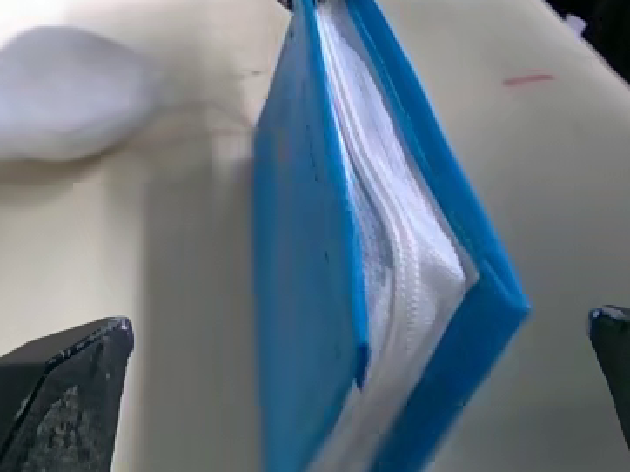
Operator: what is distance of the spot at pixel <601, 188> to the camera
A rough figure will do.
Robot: around 238 mm
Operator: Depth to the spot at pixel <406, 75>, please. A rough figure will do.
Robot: around 155 mm
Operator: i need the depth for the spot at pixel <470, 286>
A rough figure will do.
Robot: around 103 mm
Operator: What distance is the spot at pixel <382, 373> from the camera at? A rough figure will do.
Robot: around 104 mm
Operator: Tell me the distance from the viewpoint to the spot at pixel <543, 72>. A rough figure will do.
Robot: around 299 mm
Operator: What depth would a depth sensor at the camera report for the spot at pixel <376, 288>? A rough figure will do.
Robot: around 105 mm
